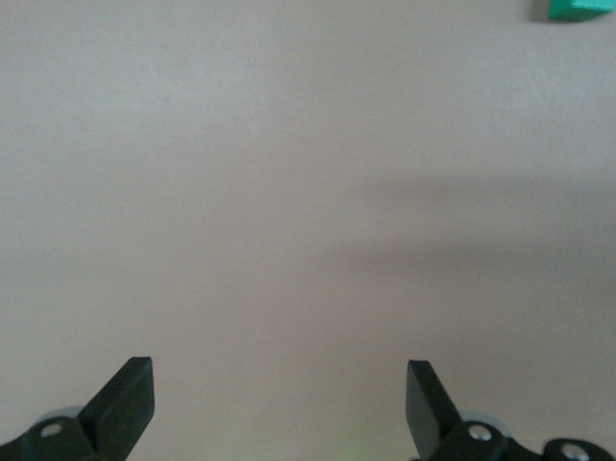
Prompt: Depth reading at the surface at (212, 212)? (Unit: mm) No need to be exact. Number only.
Response: 569

Prompt: What's the distance from my viewpoint to the surface at (269, 90)? (Unit: mm) No need to be exact. Number only.
Response: 533

Prompt: Tell me the distance from the viewpoint to the surface at (335, 312). (Unit: mm) No need to be exact. Number only.
Response: 598

Prompt: Can you tell how far the surface at (61, 397) is from the camera? (Unit: mm) No need to be exact. Number only.
Response: 636

Prompt: Distance of the surface at (137, 126) from the lens? (Unit: mm) No need to be exact. Number only.
Response: 545

Prompt: Tell me how far into the scene the surface at (592, 174) sits, measured from the camera. (Unit: mm) No need to be exact. Number only.
Response: 550

Prompt: please estimate depth for the surface at (26, 383)
(Unit: mm) No need to be exact. Number only.
Response: 632

